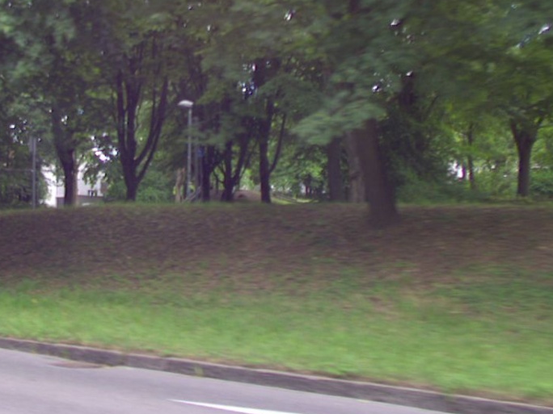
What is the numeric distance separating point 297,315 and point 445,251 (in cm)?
293

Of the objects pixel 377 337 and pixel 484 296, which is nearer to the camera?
pixel 377 337

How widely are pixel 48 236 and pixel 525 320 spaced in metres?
11.5

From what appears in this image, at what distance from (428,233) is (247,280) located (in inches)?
121

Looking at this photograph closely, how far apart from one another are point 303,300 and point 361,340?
2723mm

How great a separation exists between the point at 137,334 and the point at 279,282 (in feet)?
11.3

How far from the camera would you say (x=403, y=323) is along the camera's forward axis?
11.2 metres

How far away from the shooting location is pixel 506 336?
10.2 m

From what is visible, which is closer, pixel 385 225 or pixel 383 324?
pixel 383 324

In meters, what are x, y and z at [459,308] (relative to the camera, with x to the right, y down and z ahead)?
(2.34, 1.31, 11.48)

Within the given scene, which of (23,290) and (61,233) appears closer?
(23,290)

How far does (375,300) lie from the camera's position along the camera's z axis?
12.2 metres

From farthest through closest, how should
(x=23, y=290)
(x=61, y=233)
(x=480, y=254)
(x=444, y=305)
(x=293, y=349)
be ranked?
1. (x=61, y=233)
2. (x=23, y=290)
3. (x=480, y=254)
4. (x=444, y=305)
5. (x=293, y=349)

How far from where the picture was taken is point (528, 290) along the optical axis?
11828mm

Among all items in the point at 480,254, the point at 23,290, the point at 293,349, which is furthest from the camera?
the point at 23,290

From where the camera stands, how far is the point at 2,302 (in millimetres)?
13635

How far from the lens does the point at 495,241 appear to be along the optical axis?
1357 cm

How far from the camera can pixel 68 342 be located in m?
10.1

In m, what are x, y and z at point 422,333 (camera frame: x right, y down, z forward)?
(1.70, 1.50, 10.39)

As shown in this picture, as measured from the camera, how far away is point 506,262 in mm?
12776

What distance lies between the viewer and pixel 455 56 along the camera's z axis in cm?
1419

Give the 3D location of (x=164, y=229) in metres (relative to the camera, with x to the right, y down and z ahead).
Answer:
(-2.42, 0.48, 17.37)

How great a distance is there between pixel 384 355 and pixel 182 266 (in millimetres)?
6911
